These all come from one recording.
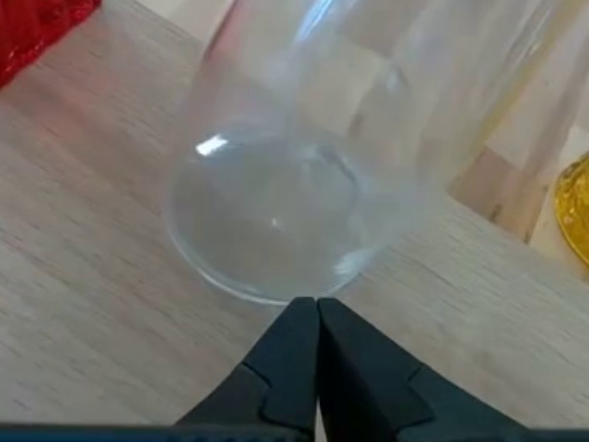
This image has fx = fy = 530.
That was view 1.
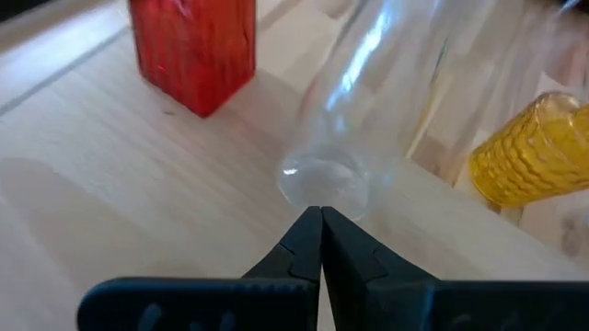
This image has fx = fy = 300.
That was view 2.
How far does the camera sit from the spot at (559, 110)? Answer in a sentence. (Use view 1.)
The photo places the spot at (559, 110) at a depth of 270 millimetres.
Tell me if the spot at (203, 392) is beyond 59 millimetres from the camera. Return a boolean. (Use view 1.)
true
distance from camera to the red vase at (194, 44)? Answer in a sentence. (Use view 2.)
Seen from the camera, the red vase at (194, 44) lies at a depth of 142 millimetres.
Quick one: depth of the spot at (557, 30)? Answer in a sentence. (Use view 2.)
The scene depth at the spot at (557, 30) is 406 millimetres.
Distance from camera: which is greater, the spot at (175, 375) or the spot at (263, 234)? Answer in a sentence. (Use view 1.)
Of the spot at (175, 375) and the spot at (263, 234), the camera is farther from the spot at (263, 234).
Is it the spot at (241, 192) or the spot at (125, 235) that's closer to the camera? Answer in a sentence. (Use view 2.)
Of the spot at (241, 192) and the spot at (125, 235), the one in front from the camera's view is the spot at (125, 235).
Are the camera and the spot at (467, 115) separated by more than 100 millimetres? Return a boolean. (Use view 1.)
true
